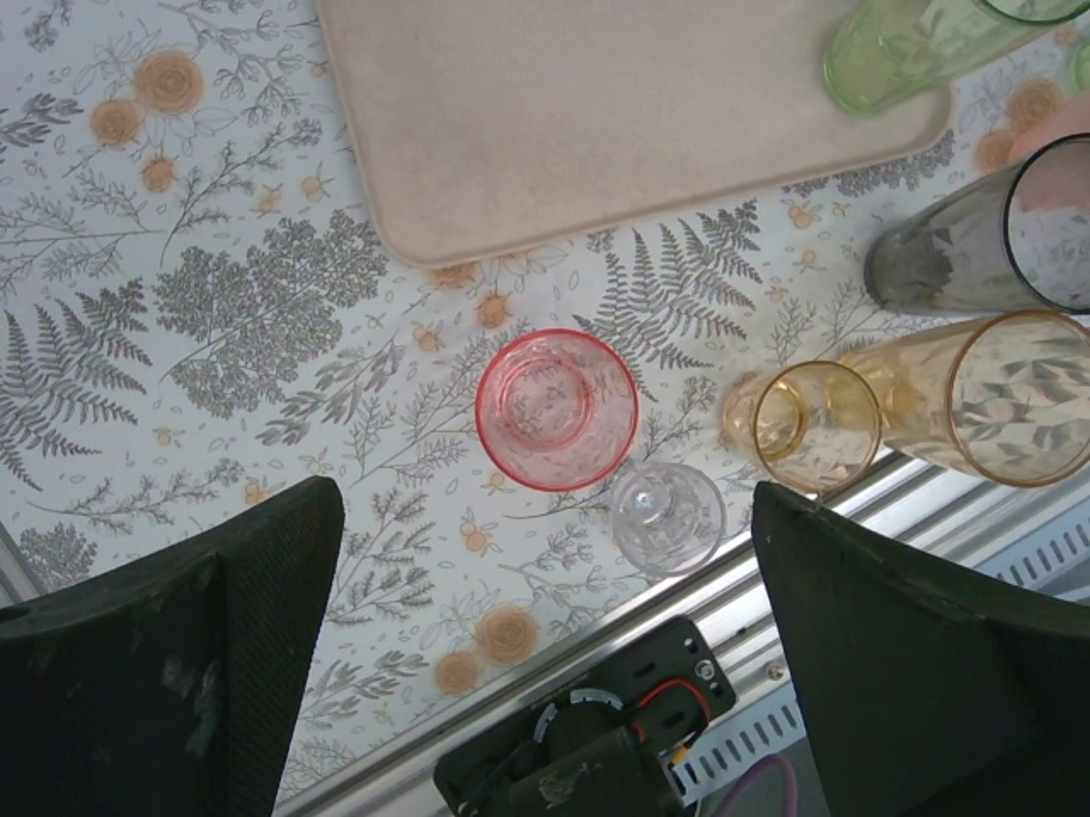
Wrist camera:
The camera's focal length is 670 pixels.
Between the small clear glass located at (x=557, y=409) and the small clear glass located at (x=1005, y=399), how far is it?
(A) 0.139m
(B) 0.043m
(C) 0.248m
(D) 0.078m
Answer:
C
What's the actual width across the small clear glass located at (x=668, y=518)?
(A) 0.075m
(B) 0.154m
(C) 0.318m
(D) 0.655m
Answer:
A
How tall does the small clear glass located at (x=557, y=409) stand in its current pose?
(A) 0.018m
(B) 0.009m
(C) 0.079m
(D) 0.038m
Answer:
C
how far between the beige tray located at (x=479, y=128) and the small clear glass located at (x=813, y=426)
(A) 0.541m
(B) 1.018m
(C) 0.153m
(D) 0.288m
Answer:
D
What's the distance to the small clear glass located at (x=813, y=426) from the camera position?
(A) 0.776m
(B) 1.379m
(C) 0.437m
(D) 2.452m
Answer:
C
